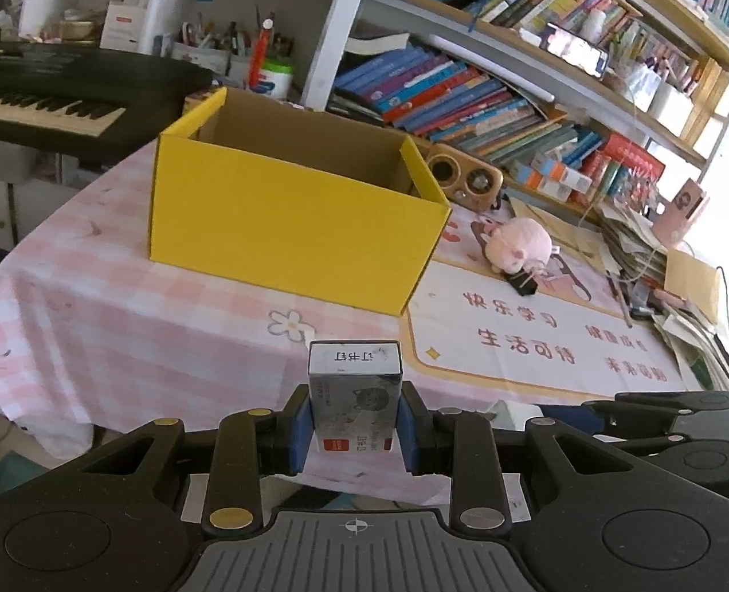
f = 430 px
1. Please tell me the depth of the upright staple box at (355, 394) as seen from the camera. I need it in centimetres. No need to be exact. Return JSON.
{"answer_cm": 12}
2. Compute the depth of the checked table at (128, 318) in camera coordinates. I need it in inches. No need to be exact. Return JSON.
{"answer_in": 12}
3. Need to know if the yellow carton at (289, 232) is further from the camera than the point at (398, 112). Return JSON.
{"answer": false}
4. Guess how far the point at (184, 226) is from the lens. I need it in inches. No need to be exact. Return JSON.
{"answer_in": 13}
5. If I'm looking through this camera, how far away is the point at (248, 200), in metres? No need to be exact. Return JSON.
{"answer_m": 0.31}
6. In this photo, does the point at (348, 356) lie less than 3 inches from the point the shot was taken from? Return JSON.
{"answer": false}
